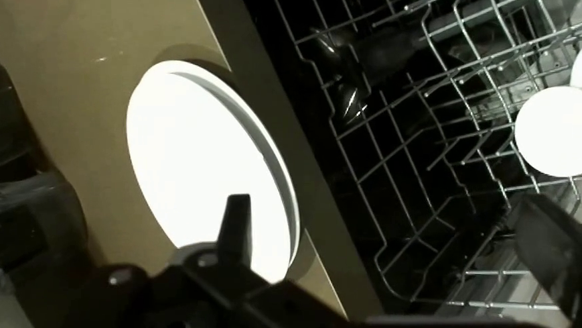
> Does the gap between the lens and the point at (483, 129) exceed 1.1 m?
no
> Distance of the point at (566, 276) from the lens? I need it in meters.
0.131 m
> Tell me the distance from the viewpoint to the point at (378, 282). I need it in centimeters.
55.0 cm
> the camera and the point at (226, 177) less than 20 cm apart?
no
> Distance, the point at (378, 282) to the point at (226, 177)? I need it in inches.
9.7 in
